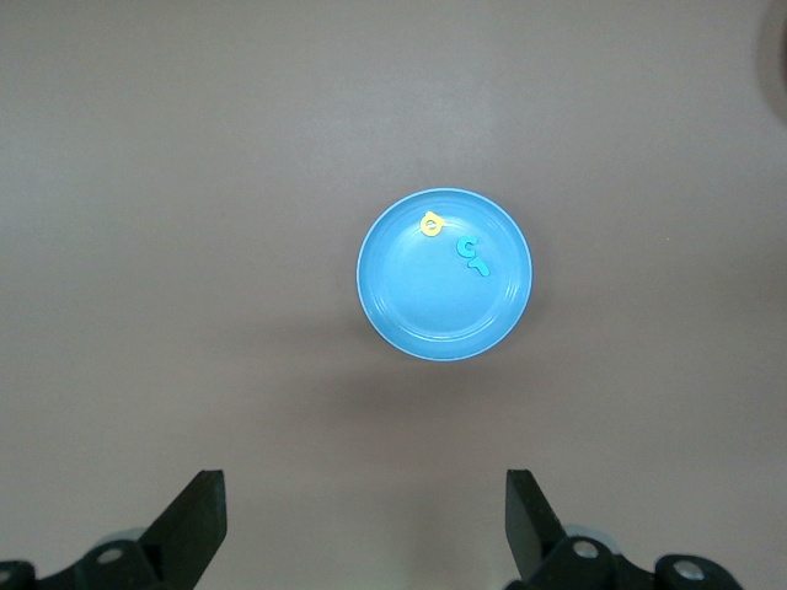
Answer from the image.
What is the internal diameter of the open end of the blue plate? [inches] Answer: 7
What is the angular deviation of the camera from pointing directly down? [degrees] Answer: 10
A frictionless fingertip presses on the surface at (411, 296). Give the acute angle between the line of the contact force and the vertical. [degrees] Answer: 3
